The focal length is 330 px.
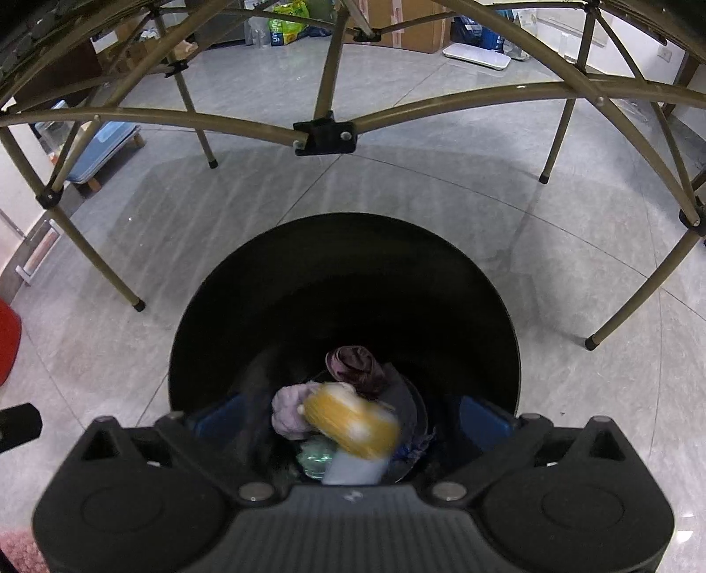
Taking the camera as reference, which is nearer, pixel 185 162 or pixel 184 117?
pixel 184 117

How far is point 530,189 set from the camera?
25.23 inches

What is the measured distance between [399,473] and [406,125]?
828 mm

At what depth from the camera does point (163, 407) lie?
45.8 centimetres

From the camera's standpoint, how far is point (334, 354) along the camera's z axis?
395 mm

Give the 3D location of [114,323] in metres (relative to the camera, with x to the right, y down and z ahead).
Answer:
(-0.493, 0.011, 0.539)

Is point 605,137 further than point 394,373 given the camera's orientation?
Yes

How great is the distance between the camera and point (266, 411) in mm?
359

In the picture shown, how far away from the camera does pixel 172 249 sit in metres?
0.614

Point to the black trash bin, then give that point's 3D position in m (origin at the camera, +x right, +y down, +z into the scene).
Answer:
(441, 264), at (0.064, -0.039, 0.232)

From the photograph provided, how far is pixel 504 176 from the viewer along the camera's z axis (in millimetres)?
663

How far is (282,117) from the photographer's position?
2.767ft

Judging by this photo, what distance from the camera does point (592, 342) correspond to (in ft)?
1.465

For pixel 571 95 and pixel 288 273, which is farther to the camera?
pixel 288 273

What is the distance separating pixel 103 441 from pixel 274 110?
1.086 metres

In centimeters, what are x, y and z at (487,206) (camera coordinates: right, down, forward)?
(27.5, -23.3, 61.5)

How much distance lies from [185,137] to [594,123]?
58.81 inches

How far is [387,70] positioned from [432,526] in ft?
4.597
